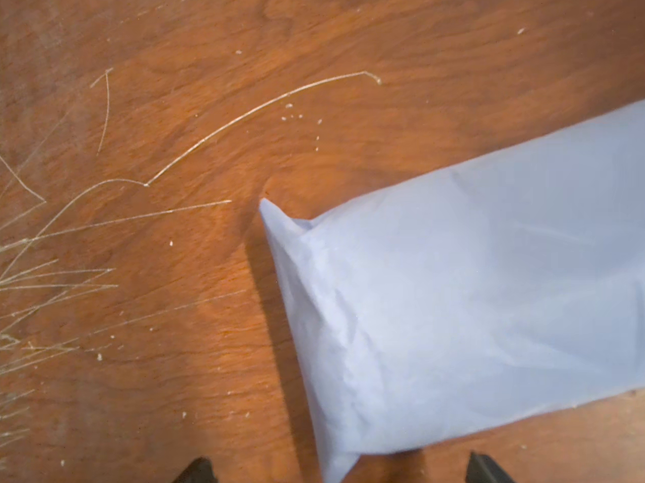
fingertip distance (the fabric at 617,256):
107 mm.
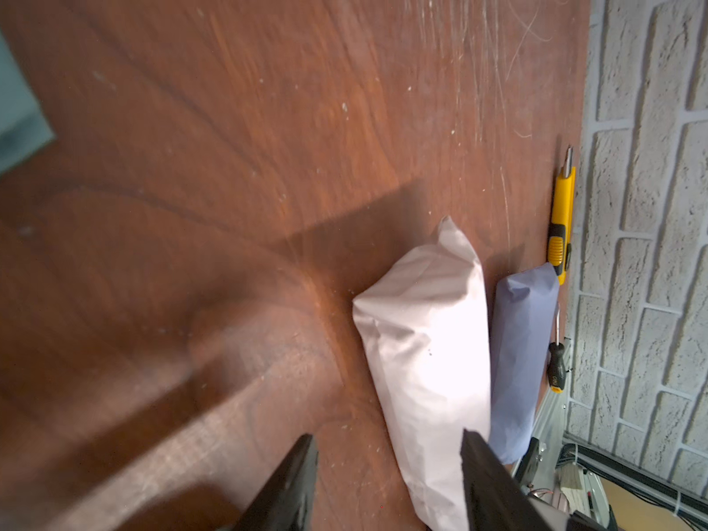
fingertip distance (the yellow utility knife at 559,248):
329 mm.
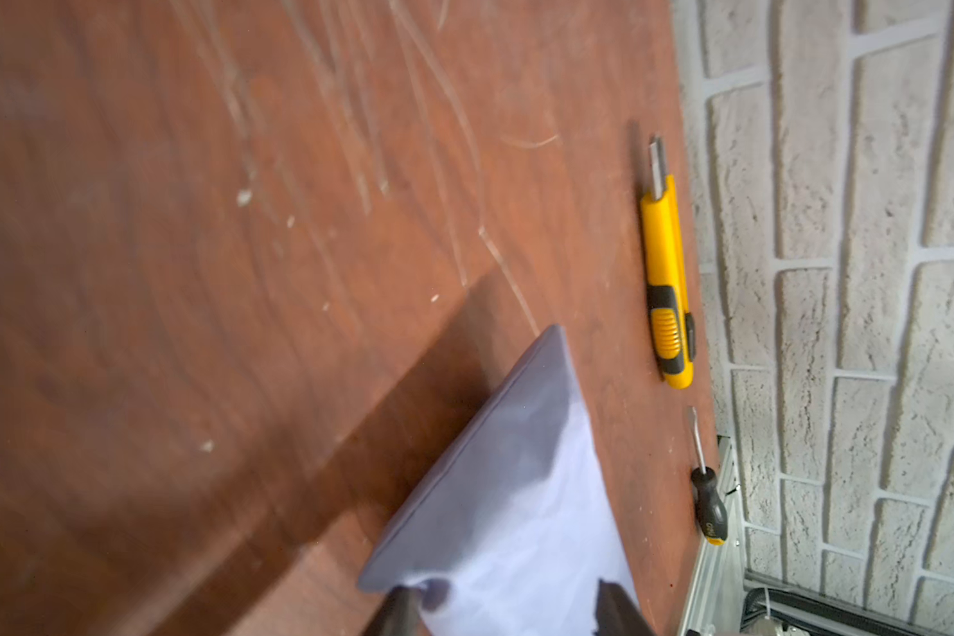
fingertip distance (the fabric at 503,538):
13 mm.
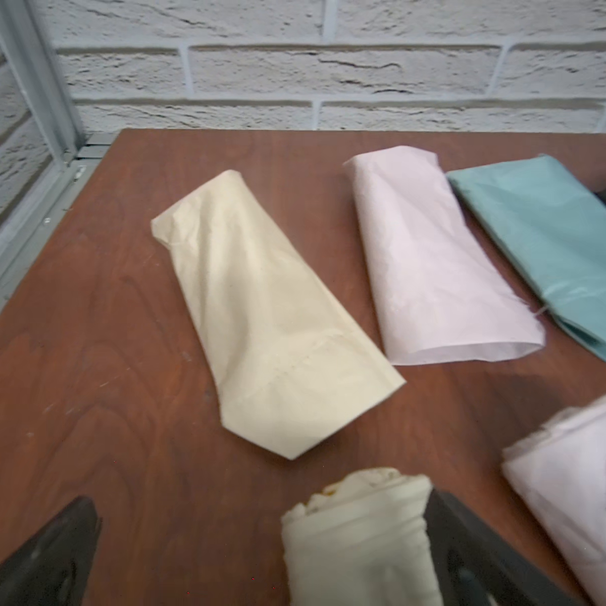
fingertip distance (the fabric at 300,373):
74 mm.
